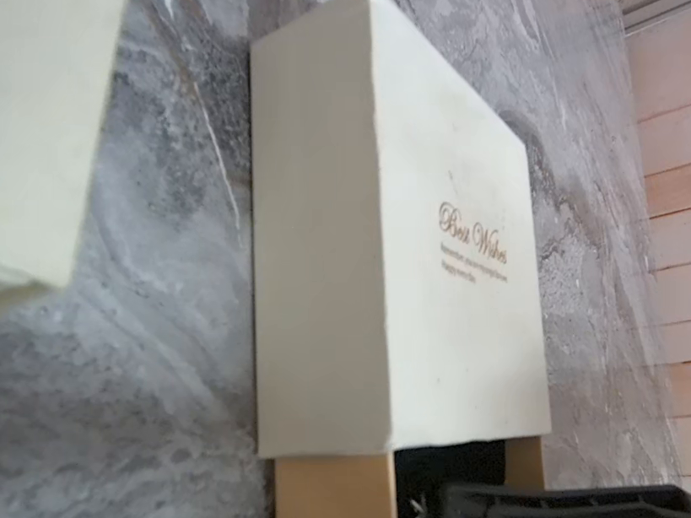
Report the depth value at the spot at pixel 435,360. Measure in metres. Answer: The depth is 0.117 m.
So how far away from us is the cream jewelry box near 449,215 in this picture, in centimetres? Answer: I'd estimate 13.5 cm.
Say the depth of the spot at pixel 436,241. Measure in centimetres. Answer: That's 12.8 cm.
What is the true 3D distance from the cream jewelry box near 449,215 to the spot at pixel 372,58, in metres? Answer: Roughly 0.037 m.
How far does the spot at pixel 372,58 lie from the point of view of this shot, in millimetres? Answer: That's 120 mm.
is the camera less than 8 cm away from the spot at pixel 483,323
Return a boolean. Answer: false
